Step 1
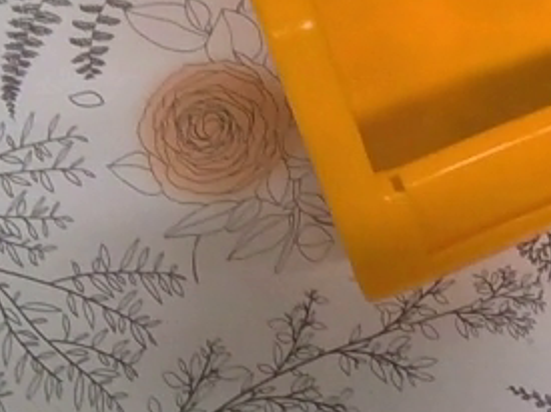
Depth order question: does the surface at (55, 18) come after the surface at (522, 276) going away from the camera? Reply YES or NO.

YES

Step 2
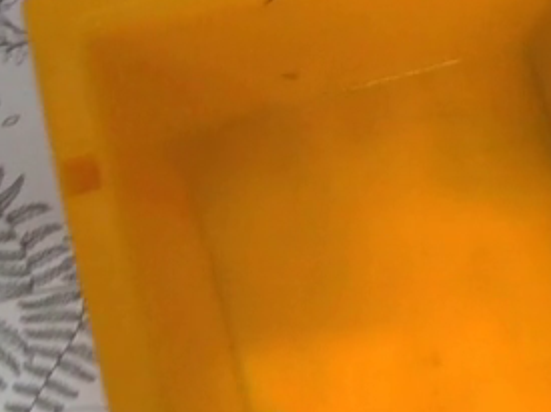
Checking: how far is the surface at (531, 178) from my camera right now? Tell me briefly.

About 8.1 inches from the camera.

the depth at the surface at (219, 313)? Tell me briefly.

8.0 inches or so.

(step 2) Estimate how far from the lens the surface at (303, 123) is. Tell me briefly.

That's 8.4 inches.

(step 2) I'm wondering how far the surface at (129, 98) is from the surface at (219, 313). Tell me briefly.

Around 2.7 inches.

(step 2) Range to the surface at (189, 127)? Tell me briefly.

The surface at (189, 127) sits about 8.0 inches away.

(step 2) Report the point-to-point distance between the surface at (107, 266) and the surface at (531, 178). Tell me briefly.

Straight line: 4.7 inches.

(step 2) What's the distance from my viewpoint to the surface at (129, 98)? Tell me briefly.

Roughly 6.2 inches from the viewpoint.

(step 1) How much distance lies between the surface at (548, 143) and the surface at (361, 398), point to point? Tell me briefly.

It's about 3.0 inches.

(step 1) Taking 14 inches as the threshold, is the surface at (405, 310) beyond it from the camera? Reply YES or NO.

NO

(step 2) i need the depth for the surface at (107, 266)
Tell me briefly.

Looks like 5.4 inches.

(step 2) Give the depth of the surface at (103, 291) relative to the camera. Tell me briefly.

I'd estimate 5.3 inches.

